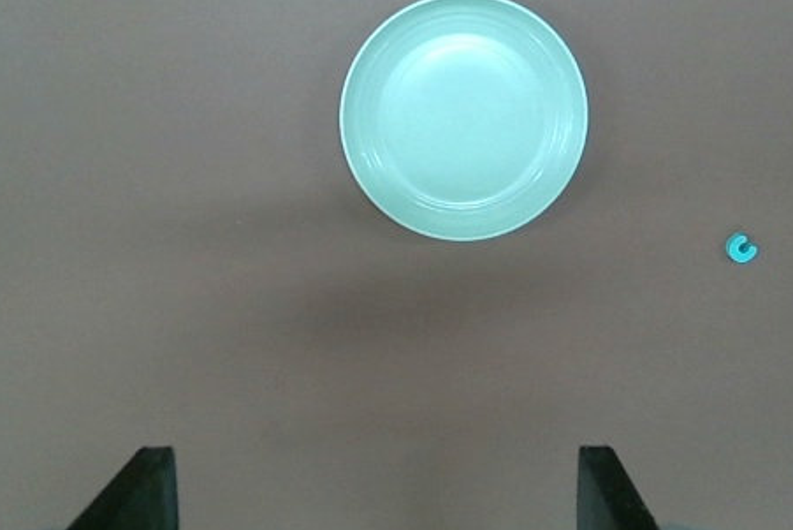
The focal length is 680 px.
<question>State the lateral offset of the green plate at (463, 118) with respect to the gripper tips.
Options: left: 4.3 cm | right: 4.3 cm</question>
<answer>right: 4.3 cm</answer>
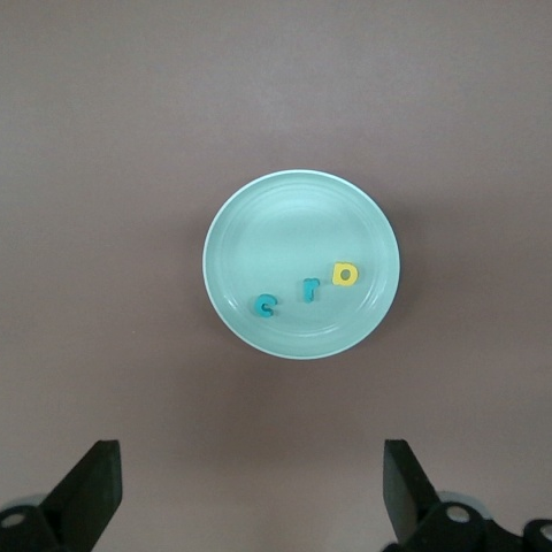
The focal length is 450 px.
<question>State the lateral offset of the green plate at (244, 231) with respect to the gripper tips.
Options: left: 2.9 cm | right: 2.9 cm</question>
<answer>left: 2.9 cm</answer>
